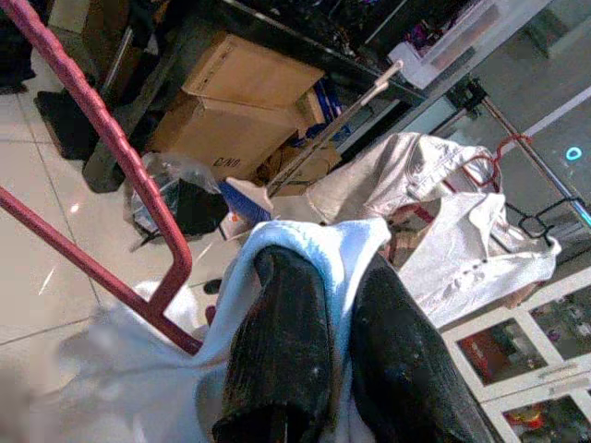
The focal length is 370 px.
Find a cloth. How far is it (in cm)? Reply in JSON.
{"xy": [399, 173], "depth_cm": 82.5}
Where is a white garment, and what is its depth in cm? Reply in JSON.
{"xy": [452, 274], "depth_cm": 81.0}
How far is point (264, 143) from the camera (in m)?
1.247
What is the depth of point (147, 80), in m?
0.877
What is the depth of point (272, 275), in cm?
7.3
